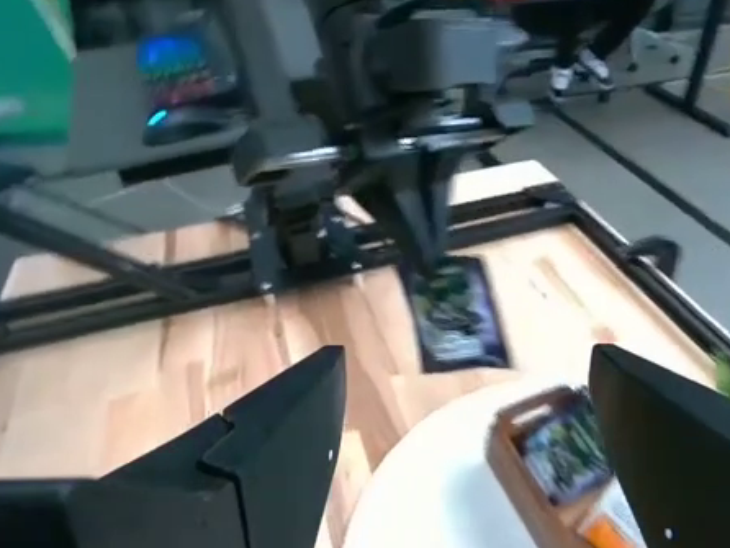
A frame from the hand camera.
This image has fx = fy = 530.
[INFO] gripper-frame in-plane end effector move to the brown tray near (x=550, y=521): Right by 74 millimeters and down by 235 millimeters
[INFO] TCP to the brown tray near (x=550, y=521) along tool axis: 190 millimeters
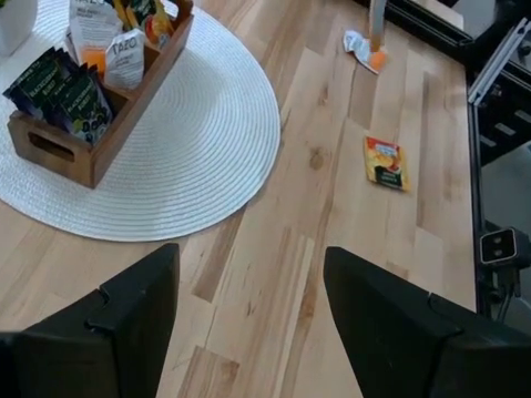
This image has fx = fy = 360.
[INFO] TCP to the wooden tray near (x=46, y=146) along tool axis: 217 millimeters
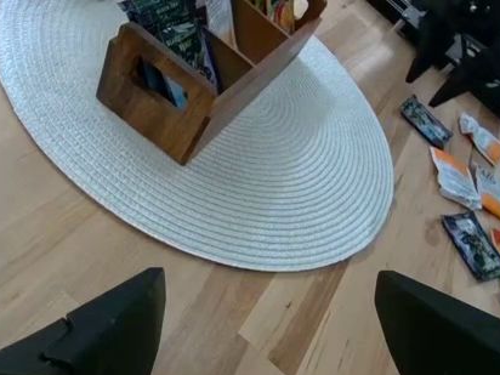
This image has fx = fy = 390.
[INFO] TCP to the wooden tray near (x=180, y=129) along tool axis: 174 millimeters
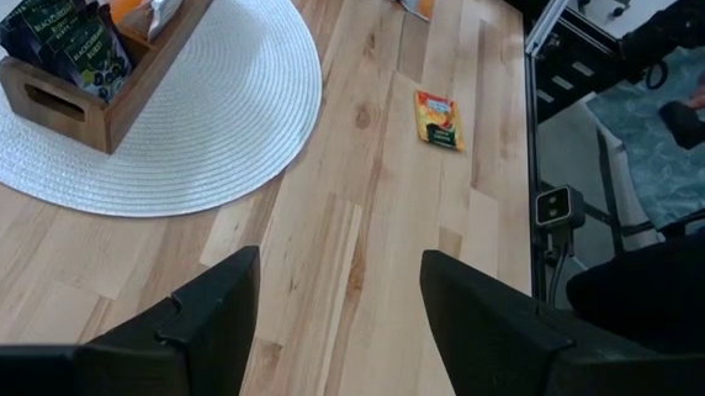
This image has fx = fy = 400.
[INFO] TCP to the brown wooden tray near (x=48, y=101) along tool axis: 196 millimeters
